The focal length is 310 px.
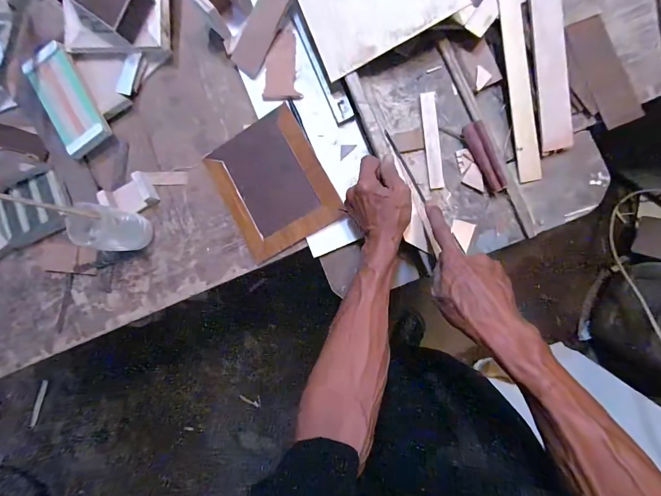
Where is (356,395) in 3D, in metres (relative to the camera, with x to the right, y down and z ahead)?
(0.025, 0.140, 0.300)

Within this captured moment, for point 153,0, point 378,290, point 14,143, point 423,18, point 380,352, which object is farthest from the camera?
point 14,143

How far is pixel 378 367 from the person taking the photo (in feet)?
1.057

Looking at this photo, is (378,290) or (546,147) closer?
(378,290)

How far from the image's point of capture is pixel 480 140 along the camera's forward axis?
0.428 metres

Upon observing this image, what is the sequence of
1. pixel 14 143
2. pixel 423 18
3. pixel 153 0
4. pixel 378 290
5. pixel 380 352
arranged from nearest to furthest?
1. pixel 380 352
2. pixel 378 290
3. pixel 423 18
4. pixel 153 0
5. pixel 14 143

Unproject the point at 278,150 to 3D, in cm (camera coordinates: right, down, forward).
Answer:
(-8.1, -14.9, 48.3)

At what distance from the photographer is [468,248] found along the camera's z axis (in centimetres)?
44.3

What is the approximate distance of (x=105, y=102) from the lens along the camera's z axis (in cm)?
51.2

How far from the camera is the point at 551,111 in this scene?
43.0 centimetres

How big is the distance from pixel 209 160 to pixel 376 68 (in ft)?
0.961

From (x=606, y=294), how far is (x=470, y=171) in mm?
943

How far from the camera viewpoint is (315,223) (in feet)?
1.577

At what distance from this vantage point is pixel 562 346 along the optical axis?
1100 mm

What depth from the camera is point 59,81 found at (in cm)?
51.1

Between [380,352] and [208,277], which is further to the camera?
[208,277]

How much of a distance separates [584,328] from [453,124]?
3.386 feet

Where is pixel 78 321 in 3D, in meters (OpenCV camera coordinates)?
(-0.416, 0.122, 0.518)

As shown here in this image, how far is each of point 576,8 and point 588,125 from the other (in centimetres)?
17.2

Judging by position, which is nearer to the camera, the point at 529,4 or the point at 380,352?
the point at 380,352

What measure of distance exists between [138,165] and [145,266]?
0.550 ft

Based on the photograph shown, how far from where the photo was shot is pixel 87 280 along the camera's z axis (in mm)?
519

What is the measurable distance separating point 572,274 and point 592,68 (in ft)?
2.978
